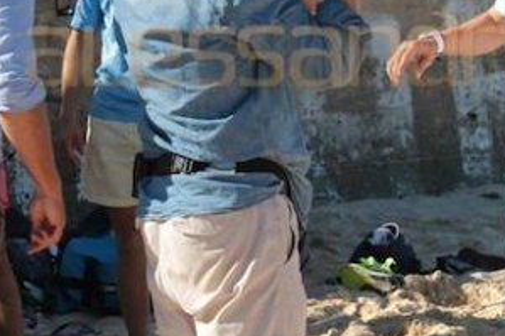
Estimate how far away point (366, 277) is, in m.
12.51
